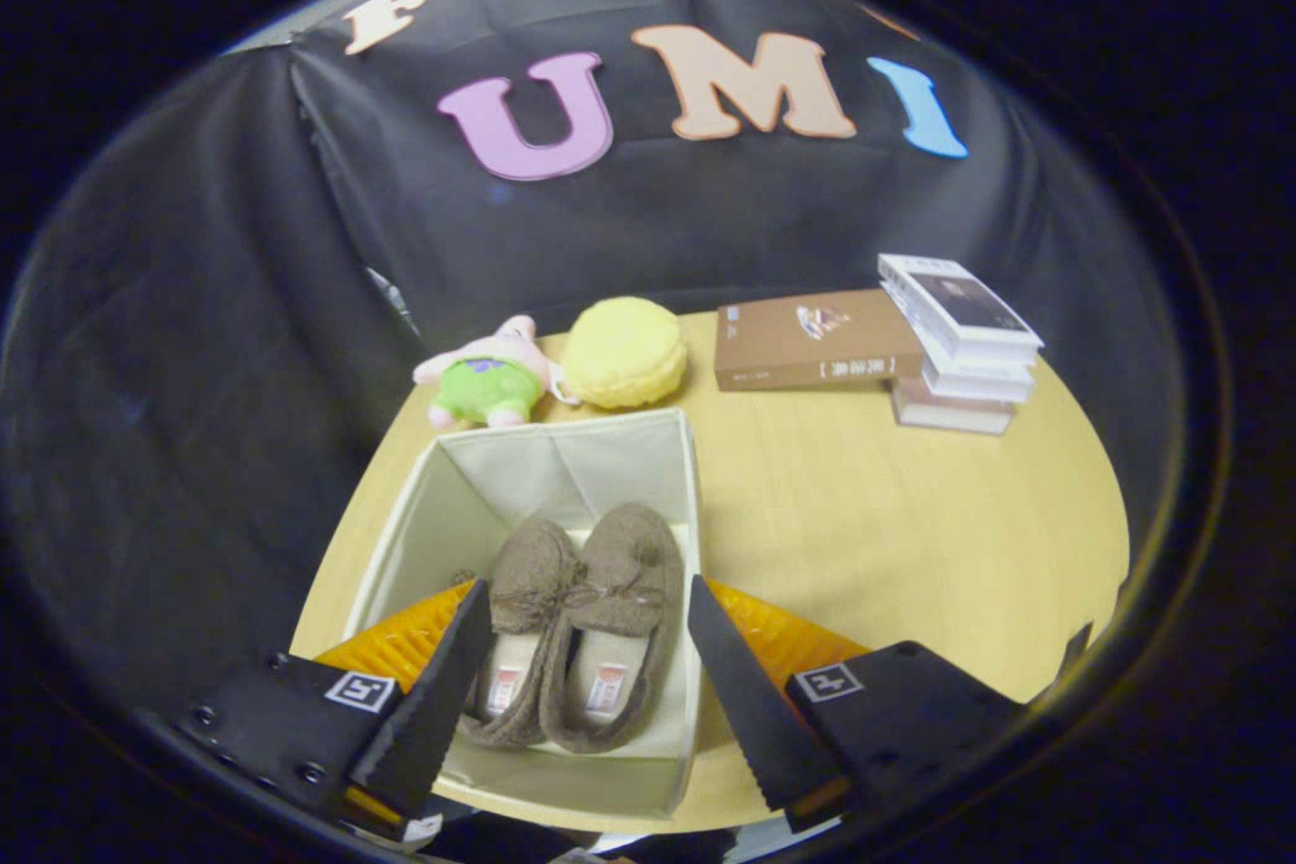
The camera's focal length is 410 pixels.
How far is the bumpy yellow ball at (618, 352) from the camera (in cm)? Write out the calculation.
Actual size ≈ 14.9 cm
Endpoints: (565, 352), (686, 352)
Size in pixels = 686 - 565 = 121 px
Distance = focal length × actual size / size in pixels = 410 × 14.9 / 121 = 50.5 cm
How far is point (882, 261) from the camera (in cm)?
49.3
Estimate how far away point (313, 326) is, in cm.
61.4
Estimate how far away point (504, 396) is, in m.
0.50
